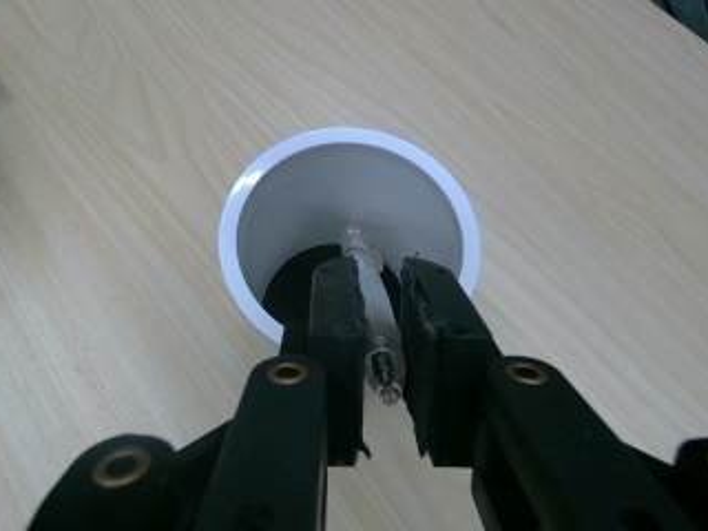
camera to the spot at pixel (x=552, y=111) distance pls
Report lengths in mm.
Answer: around 314 mm
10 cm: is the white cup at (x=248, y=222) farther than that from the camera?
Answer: yep
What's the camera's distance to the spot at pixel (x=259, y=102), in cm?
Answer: around 29.2 cm
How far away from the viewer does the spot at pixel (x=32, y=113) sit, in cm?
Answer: around 27.4 cm
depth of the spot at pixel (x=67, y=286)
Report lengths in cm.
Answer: around 23.7 cm
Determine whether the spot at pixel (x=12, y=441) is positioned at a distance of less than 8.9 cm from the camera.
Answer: nope
